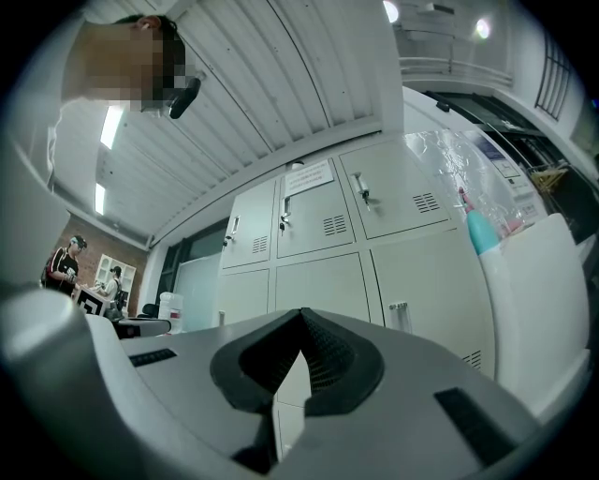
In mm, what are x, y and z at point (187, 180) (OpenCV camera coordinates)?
(-1671, -862, 1694)

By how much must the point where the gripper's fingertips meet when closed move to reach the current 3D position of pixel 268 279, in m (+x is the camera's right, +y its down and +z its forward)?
(-0.097, 0.082, 0.341)

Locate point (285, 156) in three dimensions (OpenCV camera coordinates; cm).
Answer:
(-15.5, -90.3, 142.3)

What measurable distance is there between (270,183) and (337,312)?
637 millimetres

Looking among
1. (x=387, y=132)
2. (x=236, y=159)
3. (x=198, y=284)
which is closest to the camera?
(x=387, y=132)

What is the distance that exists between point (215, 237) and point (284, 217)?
2.157 metres

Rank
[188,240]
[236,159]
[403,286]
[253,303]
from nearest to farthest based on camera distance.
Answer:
[403,286] → [253,303] → [236,159] → [188,240]

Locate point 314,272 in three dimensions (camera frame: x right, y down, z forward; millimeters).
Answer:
(42, 96, 393)

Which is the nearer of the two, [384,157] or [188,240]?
[384,157]

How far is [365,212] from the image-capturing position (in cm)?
40.2

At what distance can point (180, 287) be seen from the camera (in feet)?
6.882

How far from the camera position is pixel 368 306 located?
0.300 meters

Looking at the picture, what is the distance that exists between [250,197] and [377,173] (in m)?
0.597

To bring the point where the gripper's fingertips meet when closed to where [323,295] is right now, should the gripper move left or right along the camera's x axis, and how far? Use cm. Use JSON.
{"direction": "right", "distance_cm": 6.8}

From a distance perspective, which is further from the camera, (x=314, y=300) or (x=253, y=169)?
(x=253, y=169)

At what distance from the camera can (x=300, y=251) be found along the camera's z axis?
44.1 centimetres

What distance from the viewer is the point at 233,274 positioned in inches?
20.74

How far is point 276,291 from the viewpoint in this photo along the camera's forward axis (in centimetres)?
41.8

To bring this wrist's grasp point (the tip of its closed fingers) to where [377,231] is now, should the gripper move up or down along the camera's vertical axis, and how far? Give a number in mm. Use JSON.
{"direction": "up", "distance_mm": 73}

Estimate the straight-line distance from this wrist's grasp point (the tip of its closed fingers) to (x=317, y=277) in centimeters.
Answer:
28.8

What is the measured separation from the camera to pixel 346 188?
468 mm

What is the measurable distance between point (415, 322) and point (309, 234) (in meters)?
0.373

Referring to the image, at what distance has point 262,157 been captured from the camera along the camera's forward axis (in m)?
1.582

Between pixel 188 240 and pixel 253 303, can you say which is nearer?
pixel 253 303

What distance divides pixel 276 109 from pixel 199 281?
96.81 inches

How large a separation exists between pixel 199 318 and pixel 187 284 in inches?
30.14

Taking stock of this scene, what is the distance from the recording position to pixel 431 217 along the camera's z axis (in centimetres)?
30.6
